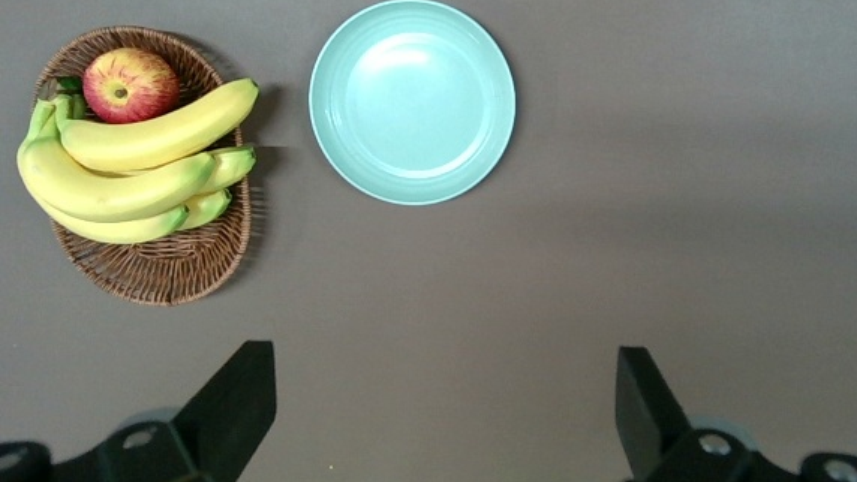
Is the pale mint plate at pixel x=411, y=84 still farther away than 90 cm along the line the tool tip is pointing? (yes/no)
no
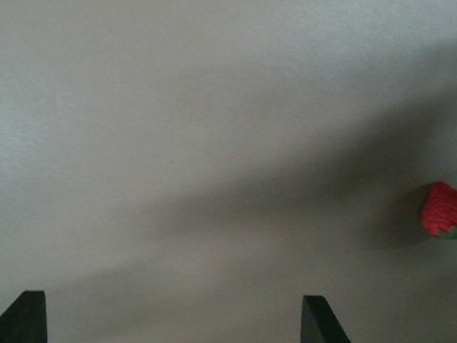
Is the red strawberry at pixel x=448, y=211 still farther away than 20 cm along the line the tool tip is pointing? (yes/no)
no
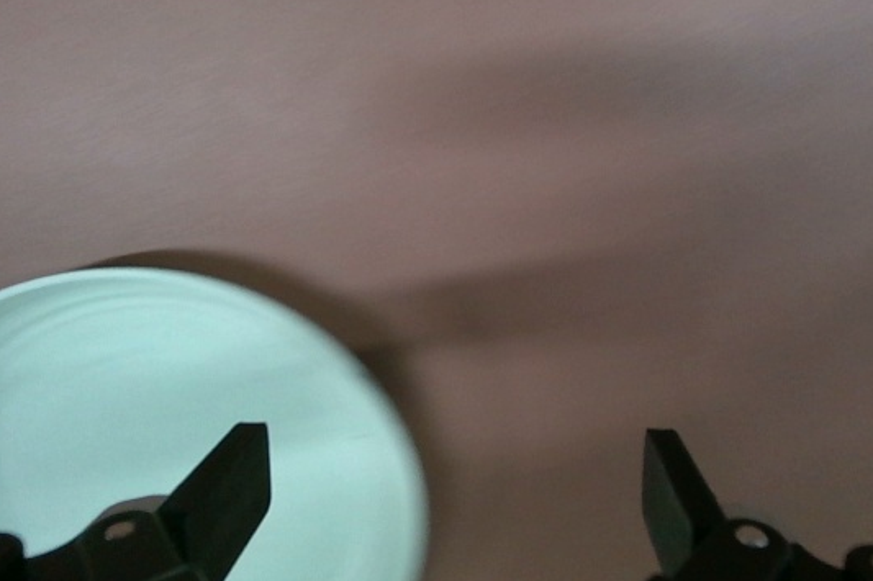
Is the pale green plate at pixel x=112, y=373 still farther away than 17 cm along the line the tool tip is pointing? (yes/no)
no
